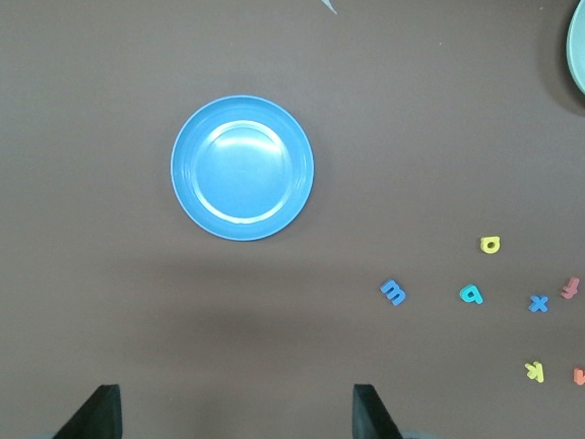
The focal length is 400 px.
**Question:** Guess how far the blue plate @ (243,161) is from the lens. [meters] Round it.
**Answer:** 0.56m

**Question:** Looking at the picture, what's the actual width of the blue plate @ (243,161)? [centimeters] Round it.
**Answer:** 20cm

